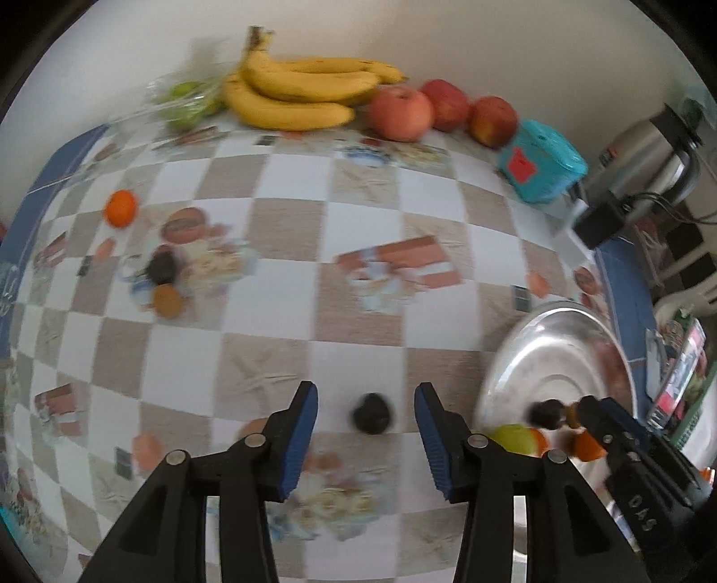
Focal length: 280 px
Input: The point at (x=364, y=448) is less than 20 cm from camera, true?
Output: Yes.
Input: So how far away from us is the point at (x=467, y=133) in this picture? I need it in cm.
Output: 31.3 cm.
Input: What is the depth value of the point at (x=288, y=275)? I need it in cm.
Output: 20.1 cm.
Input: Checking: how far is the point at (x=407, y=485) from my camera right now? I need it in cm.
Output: 16.4 cm.
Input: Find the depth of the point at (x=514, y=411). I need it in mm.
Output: 191 mm.
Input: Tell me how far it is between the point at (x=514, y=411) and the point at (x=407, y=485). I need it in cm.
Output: 10.5 cm.
